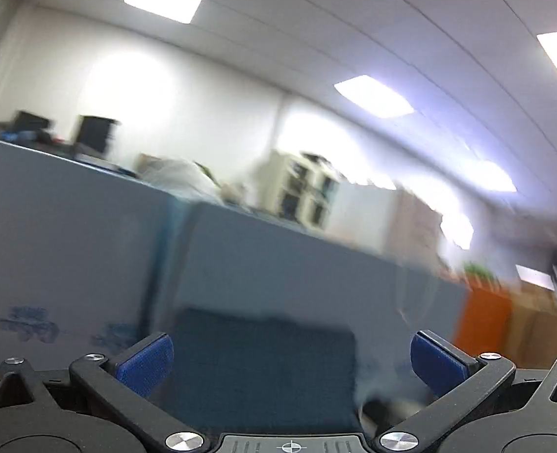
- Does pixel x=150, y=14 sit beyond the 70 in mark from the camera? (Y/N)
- Y
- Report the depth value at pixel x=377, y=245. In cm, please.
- 43.2 cm
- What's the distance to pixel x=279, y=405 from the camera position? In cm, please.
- 31.2 cm
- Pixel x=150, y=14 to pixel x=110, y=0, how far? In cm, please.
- 44.5 cm
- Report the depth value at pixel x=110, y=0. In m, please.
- 2.745 m
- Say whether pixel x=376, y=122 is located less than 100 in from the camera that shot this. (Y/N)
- N
